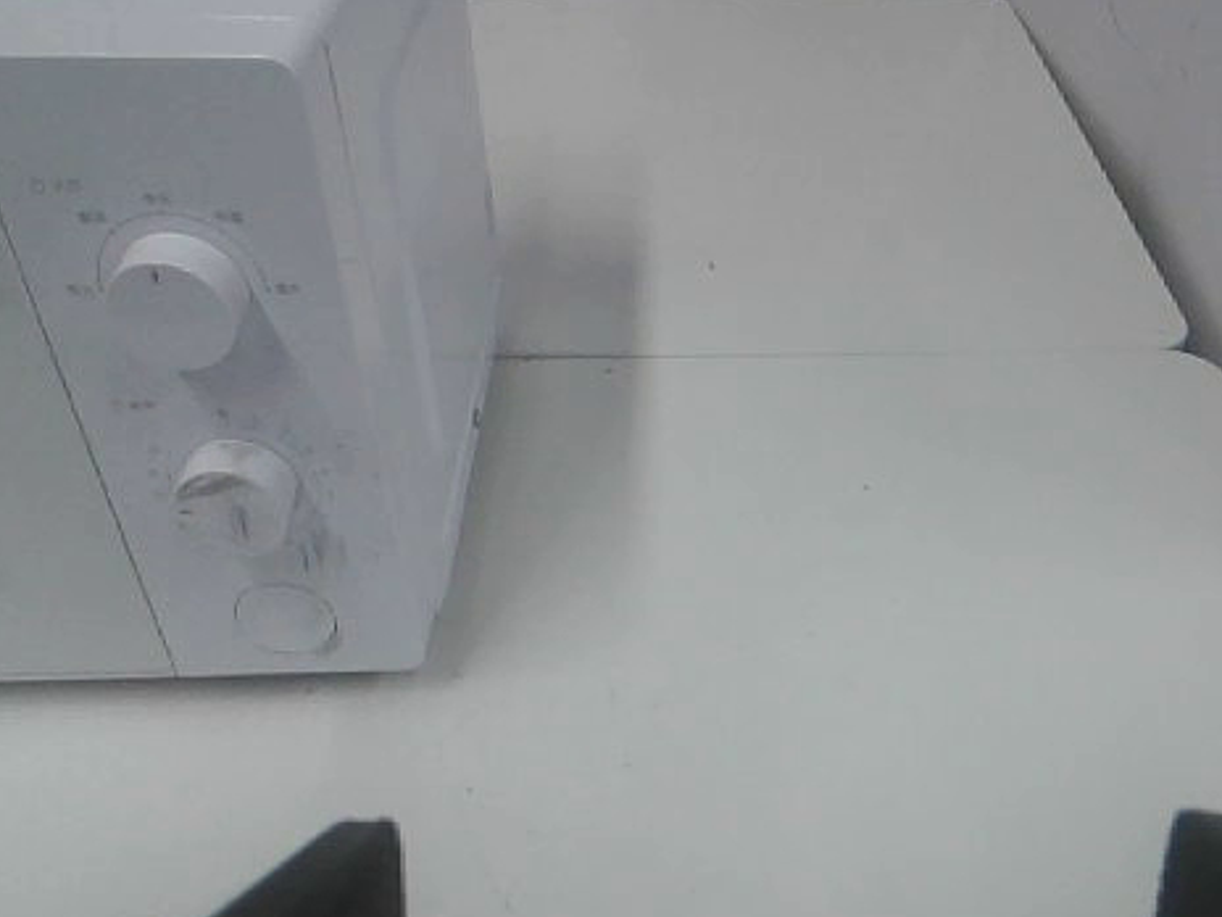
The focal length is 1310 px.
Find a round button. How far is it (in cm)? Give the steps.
Position in the image: (285, 617)
Edges: (238, 619), (335, 619)
Apparent size = 335 - 238 = 97 px
Actual size ≈ 3.5 cm
Depth = focal length × actual size / apparent size = 1310 × 3.5 / 97 = 47.3 cm
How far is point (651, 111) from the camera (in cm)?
94.3
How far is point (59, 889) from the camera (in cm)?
45.5
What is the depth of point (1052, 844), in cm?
48.1
